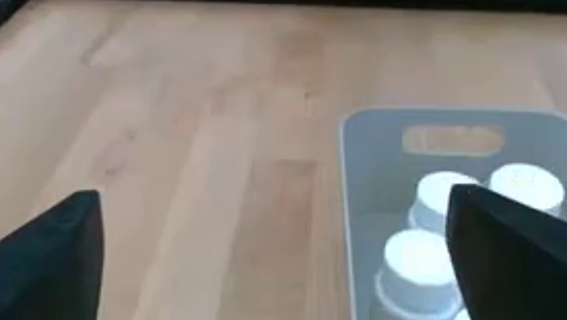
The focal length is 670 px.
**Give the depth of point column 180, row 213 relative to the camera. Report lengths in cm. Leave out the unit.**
44.9

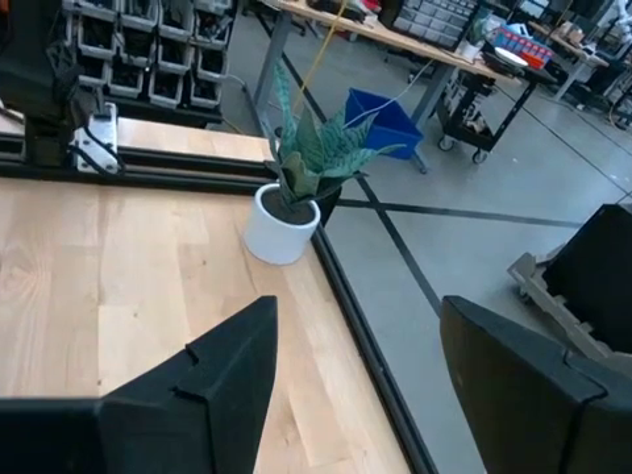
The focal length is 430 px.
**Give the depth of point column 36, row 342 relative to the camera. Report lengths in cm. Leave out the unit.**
41.0

